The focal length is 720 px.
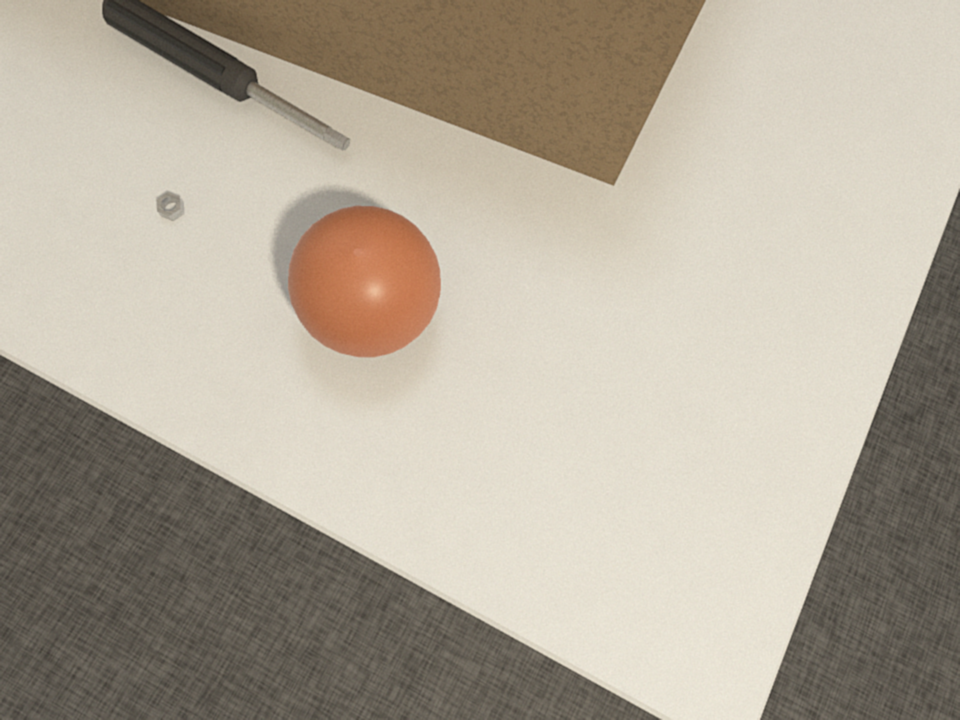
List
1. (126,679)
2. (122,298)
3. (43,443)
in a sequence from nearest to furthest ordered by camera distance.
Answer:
(122,298)
(126,679)
(43,443)

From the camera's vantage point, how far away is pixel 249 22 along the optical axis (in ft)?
1.007

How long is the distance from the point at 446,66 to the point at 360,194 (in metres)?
0.064

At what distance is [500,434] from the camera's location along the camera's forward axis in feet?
0.942

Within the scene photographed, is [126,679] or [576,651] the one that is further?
[126,679]

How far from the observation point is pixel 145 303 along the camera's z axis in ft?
0.958

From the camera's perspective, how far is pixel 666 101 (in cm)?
33.1

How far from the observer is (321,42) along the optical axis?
301 mm

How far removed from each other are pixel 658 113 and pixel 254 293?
0.648 ft

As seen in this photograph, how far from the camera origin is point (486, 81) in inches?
11.16

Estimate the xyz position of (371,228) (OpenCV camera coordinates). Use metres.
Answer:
(-0.037, -0.045, 0.247)

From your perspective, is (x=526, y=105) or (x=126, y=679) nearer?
(x=526, y=105)

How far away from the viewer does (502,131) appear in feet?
1.022

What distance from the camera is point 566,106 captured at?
27.9cm

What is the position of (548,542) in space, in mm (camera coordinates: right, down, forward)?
(26, 71, 278)

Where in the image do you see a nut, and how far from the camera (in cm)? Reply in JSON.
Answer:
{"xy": [168, 200], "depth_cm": 30.1}

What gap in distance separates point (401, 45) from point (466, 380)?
0.443 feet

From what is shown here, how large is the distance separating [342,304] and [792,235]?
0.664 ft
